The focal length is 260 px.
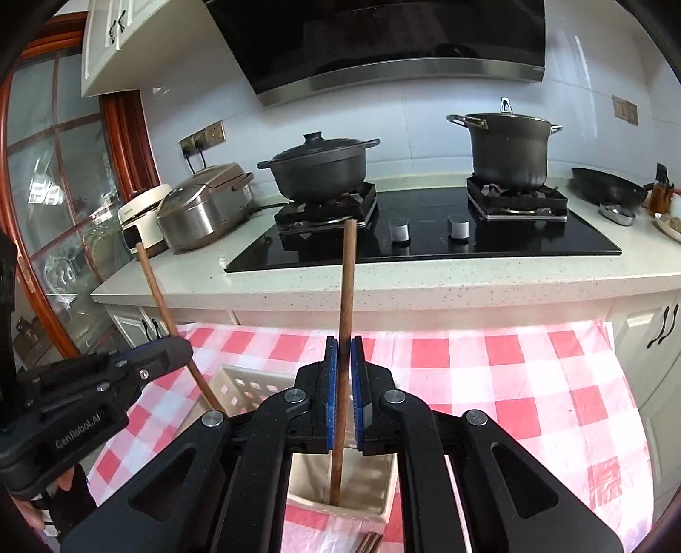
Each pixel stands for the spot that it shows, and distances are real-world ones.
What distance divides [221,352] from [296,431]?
0.435 m

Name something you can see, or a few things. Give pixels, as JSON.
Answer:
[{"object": "cream basket", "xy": [379, 506]}]

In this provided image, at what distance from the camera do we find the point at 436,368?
12.84 inches

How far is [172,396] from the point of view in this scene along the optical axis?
0.351 meters

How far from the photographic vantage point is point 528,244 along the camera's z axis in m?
0.363

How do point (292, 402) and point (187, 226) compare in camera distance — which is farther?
point (187, 226)

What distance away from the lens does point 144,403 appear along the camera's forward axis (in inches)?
13.38

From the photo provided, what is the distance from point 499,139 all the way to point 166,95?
1.305 meters

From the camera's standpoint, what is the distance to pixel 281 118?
0.781 m

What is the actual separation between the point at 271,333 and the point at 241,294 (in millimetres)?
93

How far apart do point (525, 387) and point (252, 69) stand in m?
0.964

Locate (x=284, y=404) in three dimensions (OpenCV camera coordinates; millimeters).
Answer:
(-18, 38, 73)

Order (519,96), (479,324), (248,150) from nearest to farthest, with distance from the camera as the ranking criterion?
(479,324) < (519,96) < (248,150)

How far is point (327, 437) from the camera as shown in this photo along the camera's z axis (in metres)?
0.066

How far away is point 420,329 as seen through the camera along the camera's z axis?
1.278 ft

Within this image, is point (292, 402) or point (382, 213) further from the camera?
point (382, 213)

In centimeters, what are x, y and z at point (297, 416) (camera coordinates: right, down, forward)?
(-1.4, 4.1, 7.2)

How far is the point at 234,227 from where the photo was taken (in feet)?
2.639
